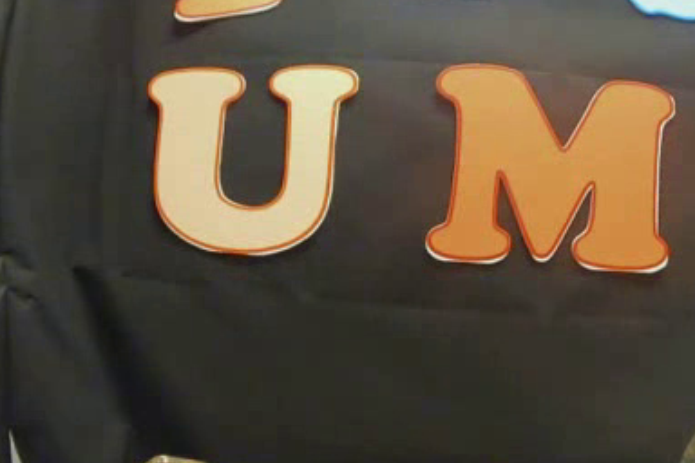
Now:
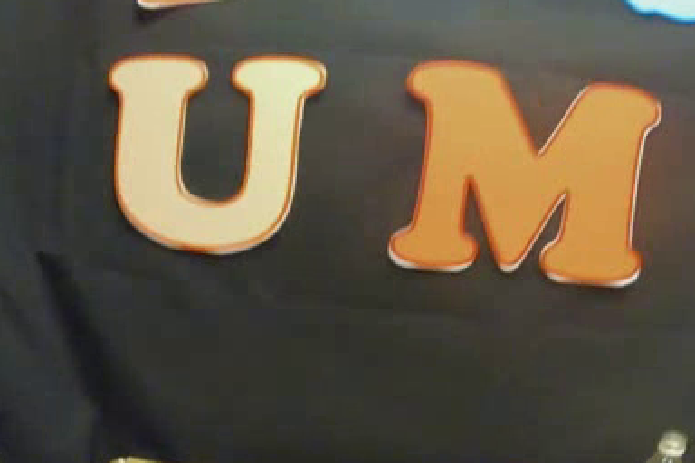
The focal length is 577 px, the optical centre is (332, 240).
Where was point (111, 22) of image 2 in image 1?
[149, 37]
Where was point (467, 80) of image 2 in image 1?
[492, 82]
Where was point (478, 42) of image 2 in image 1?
[499, 46]
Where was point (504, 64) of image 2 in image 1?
[524, 66]
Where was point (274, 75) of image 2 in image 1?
[309, 82]
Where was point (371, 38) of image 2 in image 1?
[399, 46]
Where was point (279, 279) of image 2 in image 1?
[318, 279]
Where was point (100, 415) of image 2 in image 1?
[134, 430]
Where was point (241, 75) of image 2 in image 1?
[278, 83]
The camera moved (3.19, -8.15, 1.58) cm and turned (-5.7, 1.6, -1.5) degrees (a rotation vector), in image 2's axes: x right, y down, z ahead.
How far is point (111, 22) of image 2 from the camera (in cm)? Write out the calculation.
Same point in image 1: (149, 37)
Lens distortion: too large to triangulate
Depth ≈ 78.5 cm
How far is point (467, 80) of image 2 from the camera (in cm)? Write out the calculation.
Same point in image 1: (492, 82)
Lens distortion: too large to triangulate
Depth ≈ 71.9 cm
